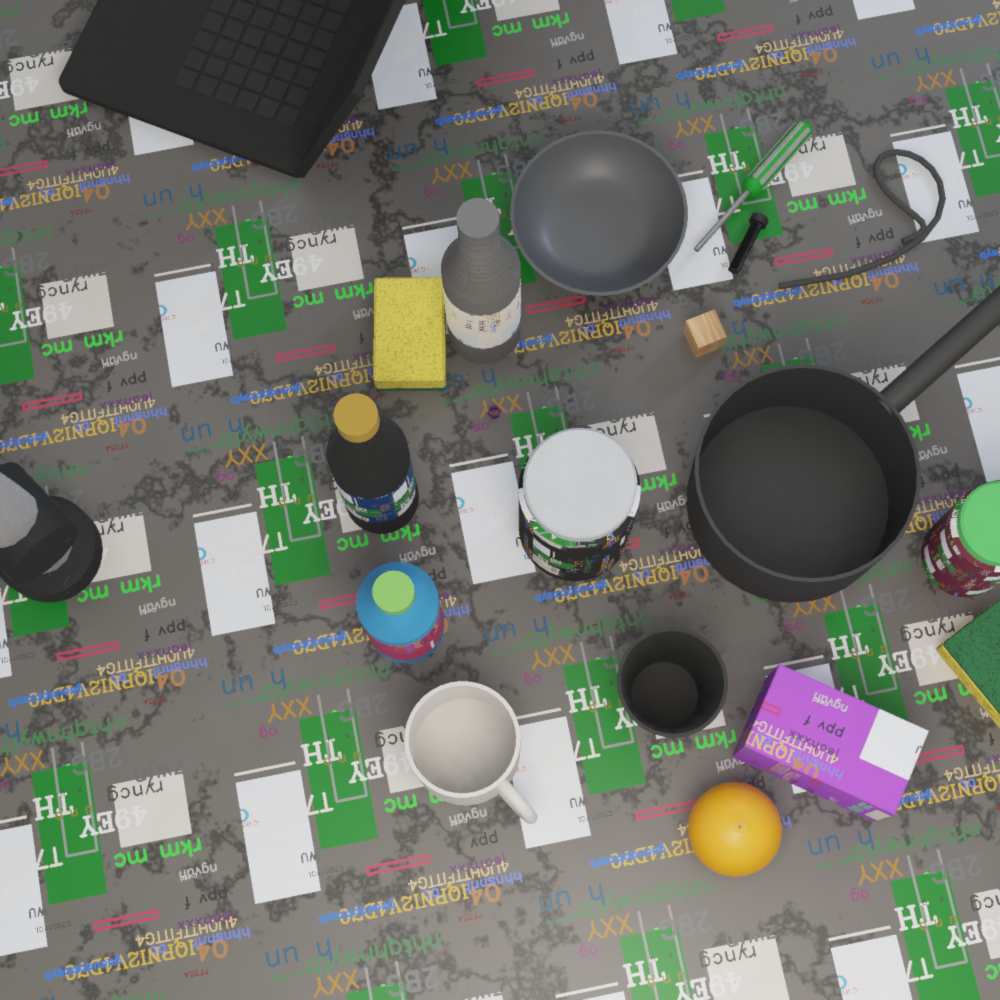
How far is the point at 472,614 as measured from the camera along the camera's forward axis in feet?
4.520

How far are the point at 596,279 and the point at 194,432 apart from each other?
0.354 m

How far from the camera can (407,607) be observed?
48.89 inches

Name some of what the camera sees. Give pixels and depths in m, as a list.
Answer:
- mug [466,746]: 1.348 m
- bolt [748,241]: 1.439 m

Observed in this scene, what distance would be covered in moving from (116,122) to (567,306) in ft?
1.378

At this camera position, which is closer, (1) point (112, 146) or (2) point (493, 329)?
(2) point (493, 329)

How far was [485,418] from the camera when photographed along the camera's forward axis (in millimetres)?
1417

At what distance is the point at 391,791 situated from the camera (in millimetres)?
1344

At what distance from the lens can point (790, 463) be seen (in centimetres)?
140.1

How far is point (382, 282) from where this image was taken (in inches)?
55.73

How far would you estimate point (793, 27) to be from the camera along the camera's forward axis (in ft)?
4.921

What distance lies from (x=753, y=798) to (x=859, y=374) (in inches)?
14.50

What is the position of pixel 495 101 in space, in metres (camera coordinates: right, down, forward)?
(-0.004, -0.341, 1.486)

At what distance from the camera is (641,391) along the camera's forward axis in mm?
1421

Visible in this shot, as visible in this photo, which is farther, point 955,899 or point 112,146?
point 112,146

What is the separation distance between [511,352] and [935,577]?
38.5 cm

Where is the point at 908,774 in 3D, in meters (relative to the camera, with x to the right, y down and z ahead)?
(0.298, 0.200, 1.265)
